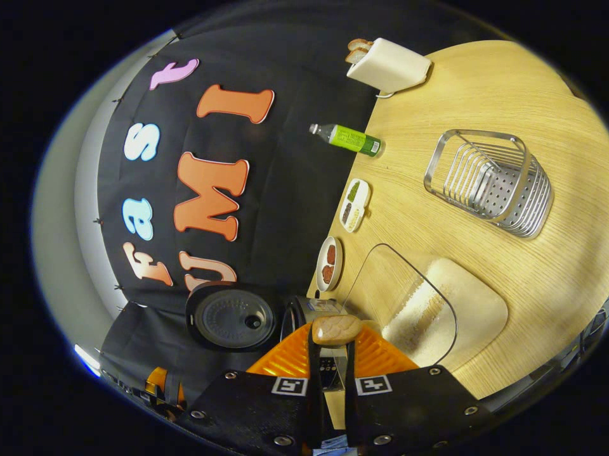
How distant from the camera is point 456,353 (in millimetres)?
138

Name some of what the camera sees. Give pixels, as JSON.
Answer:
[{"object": "clear rice box", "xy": [422, 310]}, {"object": "wire holder", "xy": [492, 180]}]

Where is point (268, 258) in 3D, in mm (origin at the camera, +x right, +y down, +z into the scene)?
(-171, 159, 940)

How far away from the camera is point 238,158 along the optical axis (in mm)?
709

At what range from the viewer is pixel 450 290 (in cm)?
18.8

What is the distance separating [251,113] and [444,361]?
895 mm

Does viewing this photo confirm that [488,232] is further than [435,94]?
No

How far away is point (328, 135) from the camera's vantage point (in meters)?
0.458

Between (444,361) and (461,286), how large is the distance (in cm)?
11.2

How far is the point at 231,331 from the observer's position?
17.09 inches

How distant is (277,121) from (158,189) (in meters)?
0.613

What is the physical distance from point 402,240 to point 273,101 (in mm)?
685

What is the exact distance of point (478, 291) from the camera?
0.477ft

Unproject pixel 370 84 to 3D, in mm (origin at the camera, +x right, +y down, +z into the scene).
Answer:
(168, -470, 420)

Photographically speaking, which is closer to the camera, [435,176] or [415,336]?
[415,336]

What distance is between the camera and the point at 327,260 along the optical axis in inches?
28.83

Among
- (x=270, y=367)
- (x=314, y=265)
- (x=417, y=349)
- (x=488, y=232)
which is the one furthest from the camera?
(x=314, y=265)

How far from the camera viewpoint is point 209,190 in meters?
0.757
